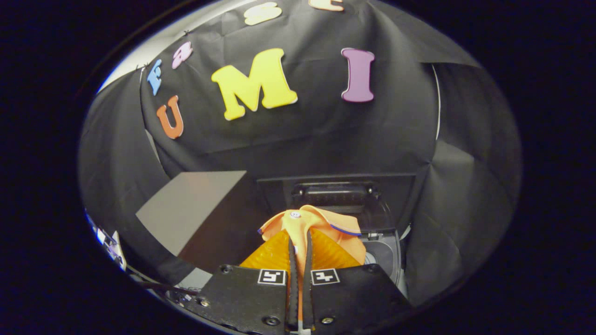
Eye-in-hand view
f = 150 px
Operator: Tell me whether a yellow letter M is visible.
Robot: Yes, it is visible.
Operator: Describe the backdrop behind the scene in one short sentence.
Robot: The backdrop is dark, wrinkled fabric-like sheeting with colourful letters on it.
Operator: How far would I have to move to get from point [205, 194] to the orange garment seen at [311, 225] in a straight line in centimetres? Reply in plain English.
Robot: Straight-line distance, point [205, 194] to the orange garment seen at [311, 225]: 31.6 centimeters.
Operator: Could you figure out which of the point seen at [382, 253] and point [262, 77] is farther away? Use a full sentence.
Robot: Of the point seen at [382, 253] and point [262, 77], the more remote from the camera is point [262, 77].
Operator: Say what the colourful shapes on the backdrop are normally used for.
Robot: Spelling words or decorating
